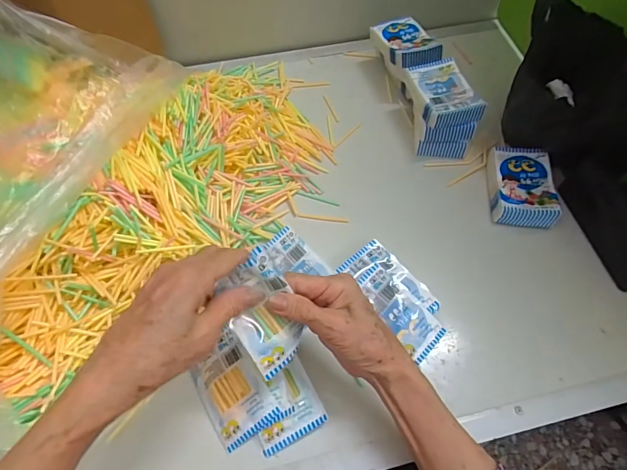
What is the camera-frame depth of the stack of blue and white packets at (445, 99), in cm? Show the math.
Opposite edges: (415, 120), (485, 101)
True size across the view ≈ 10.1 cm
Size in pixels = √((485 - 415)² + (120 - 101)²) = 73 px
Focal length ≈ 390 px
Distance from the camera = focal length · true size / size in pixels = 390 · 10.1 / 73 = 54.0 cm
